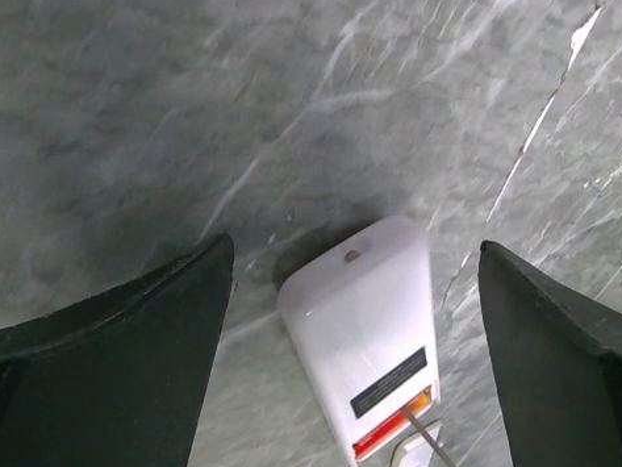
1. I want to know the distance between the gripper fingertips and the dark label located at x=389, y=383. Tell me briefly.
The dark label located at x=389, y=383 is located 0.086 m from the end effector's fingertips.
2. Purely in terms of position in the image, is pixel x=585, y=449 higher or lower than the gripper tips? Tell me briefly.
Pixel x=585, y=449 is lower in the image.
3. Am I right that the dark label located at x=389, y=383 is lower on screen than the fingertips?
Yes.
